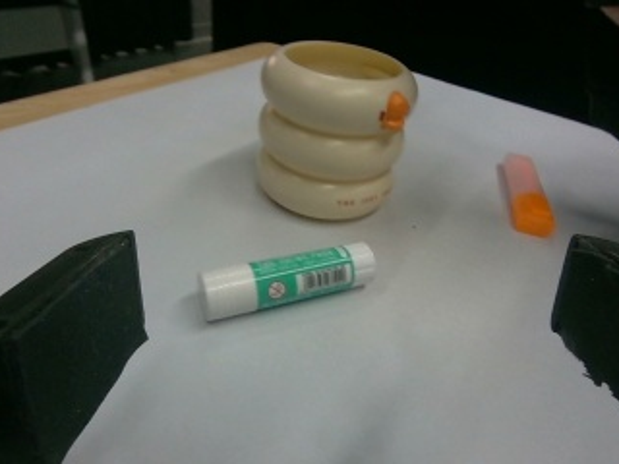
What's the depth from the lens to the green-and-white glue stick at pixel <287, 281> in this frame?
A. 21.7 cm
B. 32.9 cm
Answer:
A. 21.7 cm
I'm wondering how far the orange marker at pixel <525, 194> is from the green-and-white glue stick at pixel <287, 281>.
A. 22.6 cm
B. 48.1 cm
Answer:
A. 22.6 cm
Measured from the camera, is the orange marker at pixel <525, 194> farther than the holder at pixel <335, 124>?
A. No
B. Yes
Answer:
B. Yes
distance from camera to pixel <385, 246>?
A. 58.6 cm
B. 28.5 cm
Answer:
B. 28.5 cm
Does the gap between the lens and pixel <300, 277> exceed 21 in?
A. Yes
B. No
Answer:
B. No
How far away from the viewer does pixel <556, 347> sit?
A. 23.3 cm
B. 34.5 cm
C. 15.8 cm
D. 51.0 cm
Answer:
A. 23.3 cm
